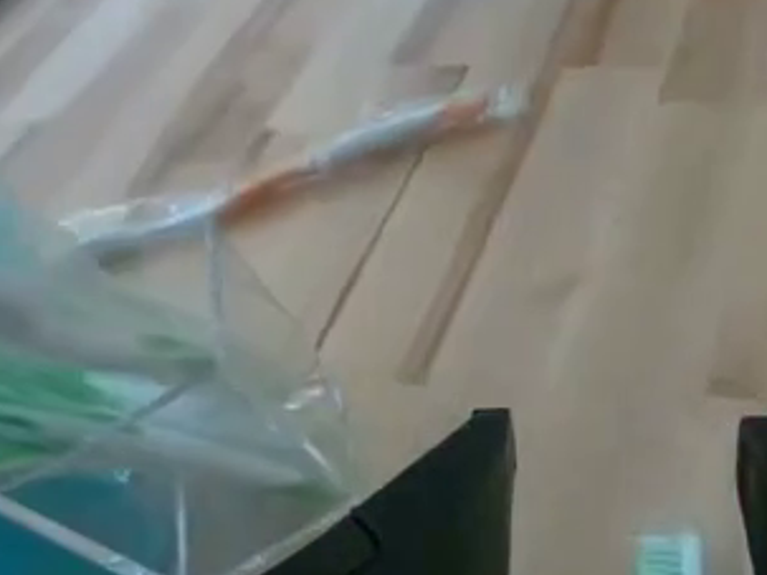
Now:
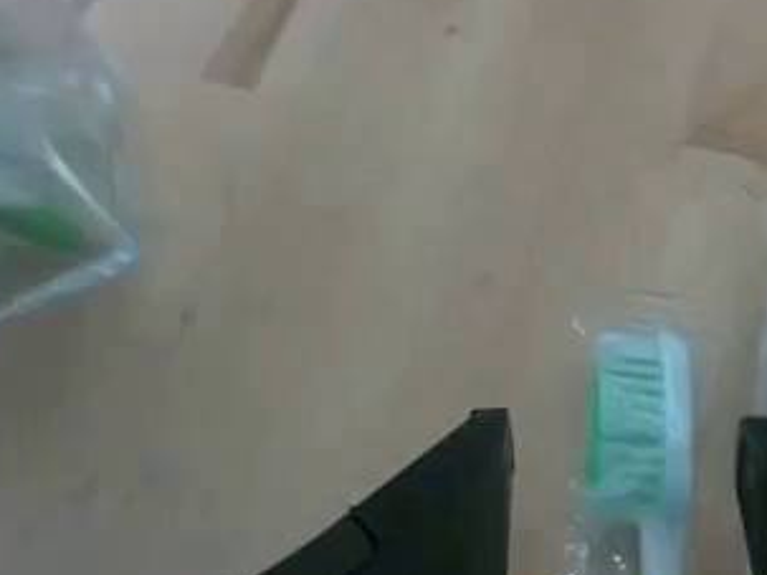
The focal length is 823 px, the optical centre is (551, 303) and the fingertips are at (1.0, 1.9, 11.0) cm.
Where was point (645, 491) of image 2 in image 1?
out of view
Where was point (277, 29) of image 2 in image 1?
[439, 342]
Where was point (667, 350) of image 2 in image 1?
[685, 544]
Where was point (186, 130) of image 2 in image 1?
[386, 417]
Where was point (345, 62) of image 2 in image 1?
[482, 360]
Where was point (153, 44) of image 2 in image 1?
[363, 363]
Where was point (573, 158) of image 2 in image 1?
[630, 412]
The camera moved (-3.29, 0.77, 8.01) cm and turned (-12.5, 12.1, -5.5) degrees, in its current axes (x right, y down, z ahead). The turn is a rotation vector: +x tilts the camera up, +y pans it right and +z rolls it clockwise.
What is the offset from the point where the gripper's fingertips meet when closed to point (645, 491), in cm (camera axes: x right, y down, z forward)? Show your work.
Same point in image 1: out of view, so can't triangulate
Depth by eye ~ 12.8 cm
Right of the camera = (x - centre x) * depth / focal length = (645 - 551) * 12.8 / 823 = 1.5 cm
Down from the camera = (y - centre y) * depth / focal length = (491 - 303) * 12.8 / 823 = 2.9 cm
From the fingertips = (right, down, depth) - fingertips = (1.5, 2.9, 12.8) - (1.0, 1.9, 11.0) = (0.5, 1.0, 1.8) cm
Is that point where the fingertips would close? maybe
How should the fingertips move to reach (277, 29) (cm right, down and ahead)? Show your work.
Same point in image 1: (439, 342)
Lens distortion: small
Corrected for the turn = (439, 342) rotated by (12.5, -12.1, 5.5) degrees = (256, 137)
Shift in y = 137 - 29 = 108 px
Pixels from centre = 137 - 303 = -166 px
Depth = (focal length * move down - pixels from centre * move ahead) / shift = (823 * 0.77 - (-166) * 8.01) / 108 = (633.71 - (-1329.66)) / 108 = 1963.37 / 108 = 18.2 cm
Right of the camera = (x - centre x) * depth / focal length = (277 - 551) * 18.2 / 823 = -6.1 cm
Down from the camera = (y - centre y) * depth / focal length = (29 - 303) * 18.2 / 823 = -6.1 cm
From the fingertips = (right, down, depth) - fingertips = (-6.1, -6.1, 18.2) - (1.0, 1.9, 11.0) = (-7.1, -8.0, 7.2) cm
Is that point where the fingertips would close? no
